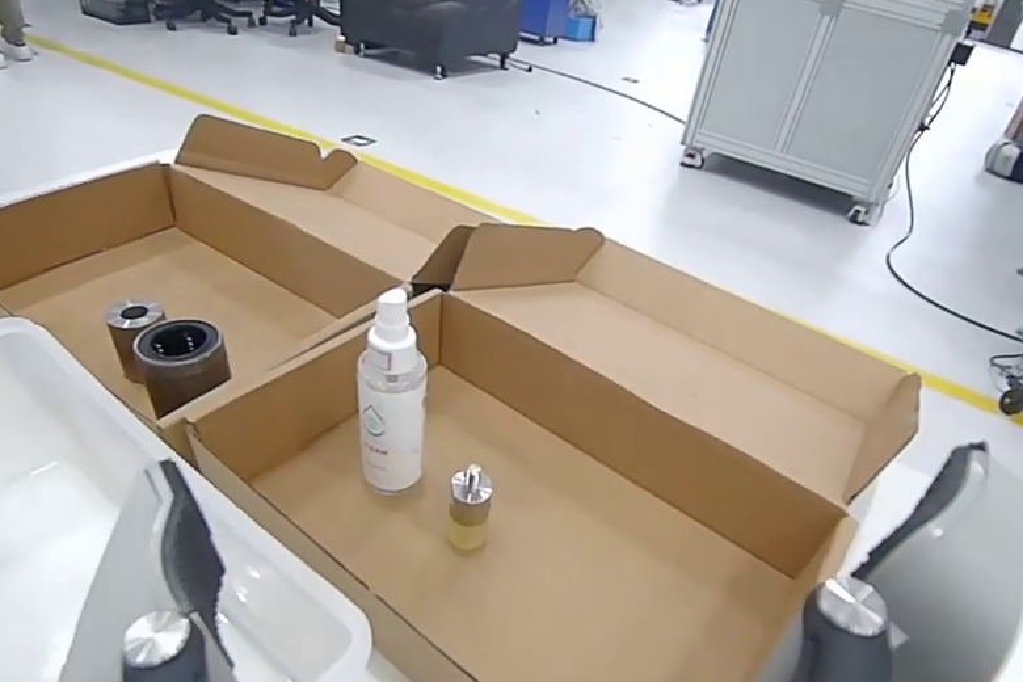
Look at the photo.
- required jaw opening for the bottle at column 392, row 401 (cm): 3.8
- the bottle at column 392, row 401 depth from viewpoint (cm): 36.0
